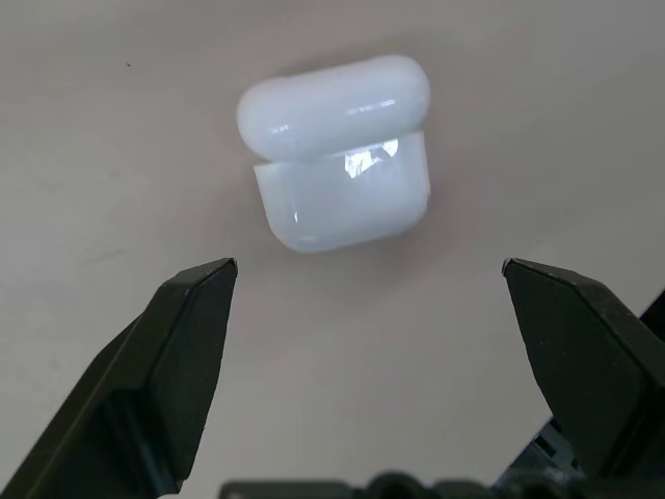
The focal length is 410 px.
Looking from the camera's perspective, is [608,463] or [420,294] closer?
[608,463]

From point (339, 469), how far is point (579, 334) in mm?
105

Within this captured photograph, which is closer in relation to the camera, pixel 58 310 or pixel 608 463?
pixel 608 463

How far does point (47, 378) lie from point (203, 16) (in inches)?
4.92

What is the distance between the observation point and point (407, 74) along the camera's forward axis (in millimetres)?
107

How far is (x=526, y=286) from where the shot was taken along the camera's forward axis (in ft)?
0.307

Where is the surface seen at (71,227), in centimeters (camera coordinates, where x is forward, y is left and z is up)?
(12.3, 7.9, 0.7)

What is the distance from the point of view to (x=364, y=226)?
11.7 cm

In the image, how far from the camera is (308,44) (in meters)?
0.117

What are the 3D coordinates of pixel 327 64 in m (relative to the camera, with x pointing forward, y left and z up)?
(0.119, 0.001, 0.054)

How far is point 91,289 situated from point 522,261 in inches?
4.97

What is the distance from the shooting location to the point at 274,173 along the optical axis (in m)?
0.114

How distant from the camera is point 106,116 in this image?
0.117 meters

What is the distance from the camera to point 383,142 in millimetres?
113

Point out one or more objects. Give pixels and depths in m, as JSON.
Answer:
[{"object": "white case", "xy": [337, 157], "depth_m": 0.113}]

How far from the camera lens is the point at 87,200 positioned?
0.400 ft
